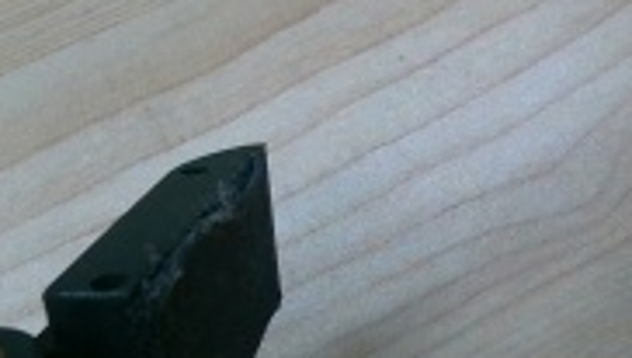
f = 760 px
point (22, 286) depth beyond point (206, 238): 2.0 inches
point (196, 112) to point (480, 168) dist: 2.0 inches
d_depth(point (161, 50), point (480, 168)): 0.9 inches
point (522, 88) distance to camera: 5.1 inches
